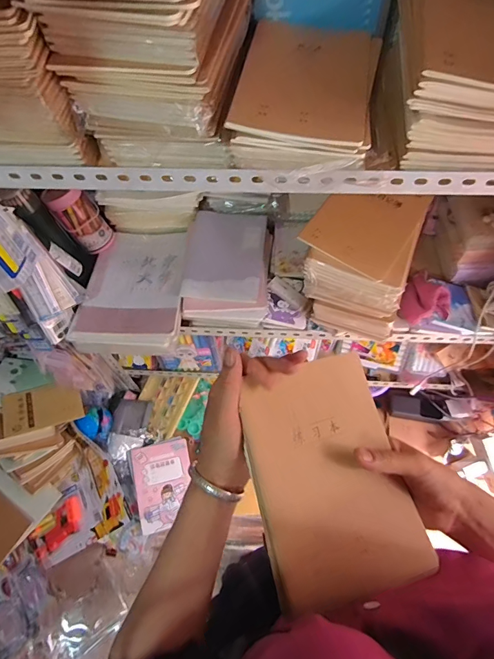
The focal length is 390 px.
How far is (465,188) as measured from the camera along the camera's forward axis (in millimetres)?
422

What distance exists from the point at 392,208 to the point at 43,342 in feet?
2.160

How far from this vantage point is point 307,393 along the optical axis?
370 millimetres

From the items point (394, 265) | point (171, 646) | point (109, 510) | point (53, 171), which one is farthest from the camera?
point (109, 510)

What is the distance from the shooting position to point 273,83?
0.426m

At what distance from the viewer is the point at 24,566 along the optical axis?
3.022ft

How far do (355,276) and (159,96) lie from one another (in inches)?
13.51

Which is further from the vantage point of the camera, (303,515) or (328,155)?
(328,155)

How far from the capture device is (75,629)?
3.839 ft

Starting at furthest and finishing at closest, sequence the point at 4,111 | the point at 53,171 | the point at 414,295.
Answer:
the point at 414,295, the point at 53,171, the point at 4,111

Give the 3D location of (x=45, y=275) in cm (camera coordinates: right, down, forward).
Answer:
(-30.2, -8.2, 58.0)

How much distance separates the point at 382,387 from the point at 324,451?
724mm

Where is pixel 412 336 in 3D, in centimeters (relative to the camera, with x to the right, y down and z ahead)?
(31.9, 1.4, 74.6)

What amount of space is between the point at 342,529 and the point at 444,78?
16.18 inches

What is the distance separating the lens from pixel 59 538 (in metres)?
0.943

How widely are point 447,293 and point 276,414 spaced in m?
0.524

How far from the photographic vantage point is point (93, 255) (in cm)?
78.2

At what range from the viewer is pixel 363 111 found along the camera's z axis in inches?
16.36

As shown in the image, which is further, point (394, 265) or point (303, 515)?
point (394, 265)

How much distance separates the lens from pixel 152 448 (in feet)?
3.418

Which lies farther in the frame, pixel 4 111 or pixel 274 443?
pixel 4 111

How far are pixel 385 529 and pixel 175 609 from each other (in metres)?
0.195

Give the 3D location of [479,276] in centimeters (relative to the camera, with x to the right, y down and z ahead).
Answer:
(45.8, -10.4, 76.3)
